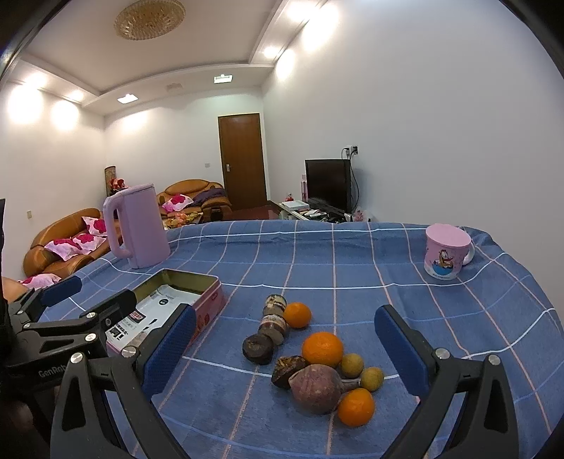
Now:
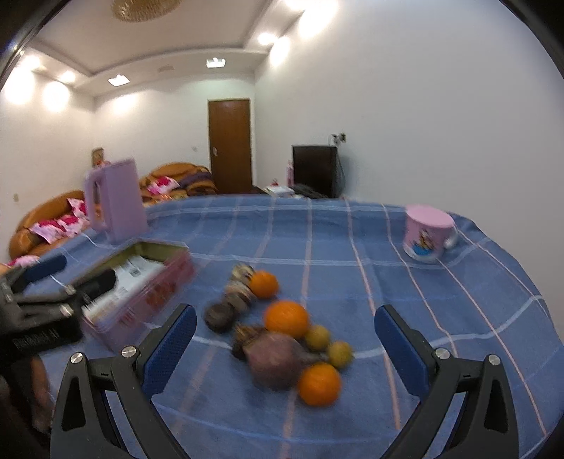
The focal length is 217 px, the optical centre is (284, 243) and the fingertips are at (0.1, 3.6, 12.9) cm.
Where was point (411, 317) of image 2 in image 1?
[433, 337]
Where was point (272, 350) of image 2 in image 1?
[313, 380]
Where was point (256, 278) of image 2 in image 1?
[289, 309]
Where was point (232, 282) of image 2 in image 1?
[266, 314]
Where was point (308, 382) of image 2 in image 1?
[347, 406]
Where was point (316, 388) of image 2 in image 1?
[353, 410]
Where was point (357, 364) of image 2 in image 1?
[388, 386]
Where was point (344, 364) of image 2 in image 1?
[377, 387]
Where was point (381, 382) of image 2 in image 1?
[408, 401]
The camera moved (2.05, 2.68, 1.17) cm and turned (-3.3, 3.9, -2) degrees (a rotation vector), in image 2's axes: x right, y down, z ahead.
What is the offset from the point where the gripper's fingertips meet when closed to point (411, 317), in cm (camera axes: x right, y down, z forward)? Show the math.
Match in image 1: (433, 337)
Lens distortion: too large to triangulate
Depth by eye ≈ 22.6 cm
Right of the camera ≈ 15.9 cm
Down from the camera ≈ 9.4 cm
From the fingertips = (right, down, depth) − fingertips = (15.9, 9.4, 22.6) − (0.1, 3.6, 12.9) = (15.8, 5.8, 9.7) cm
Is that point where the fingertips would close? no
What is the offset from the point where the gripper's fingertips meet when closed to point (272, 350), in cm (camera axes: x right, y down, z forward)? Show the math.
Match in image 1: (313, 380)
Lens distortion: too large to triangulate
Depth by eye ≈ 15.3 cm
Right of the camera ≈ -1.0 cm
Down from the camera ≈ 8.3 cm
From the fingertips = (right, down, depth) − fingertips = (-1.0, 8.3, 15.3) − (0.1, 3.6, 12.9) = (-1.1, 4.7, 2.4) cm
Is that point where the fingertips would close? no
